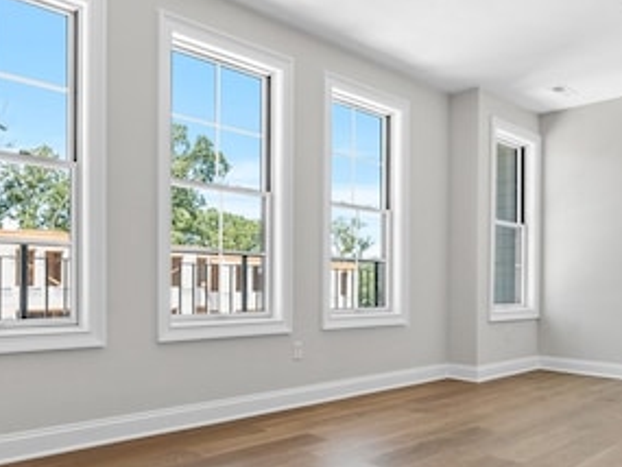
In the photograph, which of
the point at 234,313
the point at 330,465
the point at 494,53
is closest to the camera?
the point at 330,465

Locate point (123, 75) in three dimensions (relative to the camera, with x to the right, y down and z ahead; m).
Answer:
(-1.06, -0.87, 3.33)

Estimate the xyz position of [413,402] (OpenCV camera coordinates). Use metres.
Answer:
(0.78, 1.30, 4.25)

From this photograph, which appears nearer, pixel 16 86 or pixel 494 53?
pixel 16 86

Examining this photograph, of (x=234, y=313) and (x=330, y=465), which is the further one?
(x=234, y=313)

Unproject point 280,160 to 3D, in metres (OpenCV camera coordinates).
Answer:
(-0.22, -0.50, 4.17)

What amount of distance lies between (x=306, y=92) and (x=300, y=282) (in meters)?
1.41

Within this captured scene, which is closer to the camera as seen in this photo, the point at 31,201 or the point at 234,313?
the point at 31,201

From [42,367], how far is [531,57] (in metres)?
4.25

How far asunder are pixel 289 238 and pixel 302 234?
0.15m

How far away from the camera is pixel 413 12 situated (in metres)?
4.07

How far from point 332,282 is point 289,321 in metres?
0.75

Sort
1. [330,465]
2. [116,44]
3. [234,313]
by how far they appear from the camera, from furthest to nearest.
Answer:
[234,313] → [116,44] → [330,465]

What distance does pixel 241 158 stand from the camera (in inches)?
159

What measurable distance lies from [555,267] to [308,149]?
128 inches

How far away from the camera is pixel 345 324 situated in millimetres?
4493

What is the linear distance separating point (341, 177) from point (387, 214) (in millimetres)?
597

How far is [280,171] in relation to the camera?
4159 millimetres

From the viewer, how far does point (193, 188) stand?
3.72 m

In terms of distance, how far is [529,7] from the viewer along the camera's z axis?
13.0ft

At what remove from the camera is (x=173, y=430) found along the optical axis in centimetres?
333

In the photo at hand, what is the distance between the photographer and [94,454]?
2866 millimetres

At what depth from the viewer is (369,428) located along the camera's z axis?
3.45 m
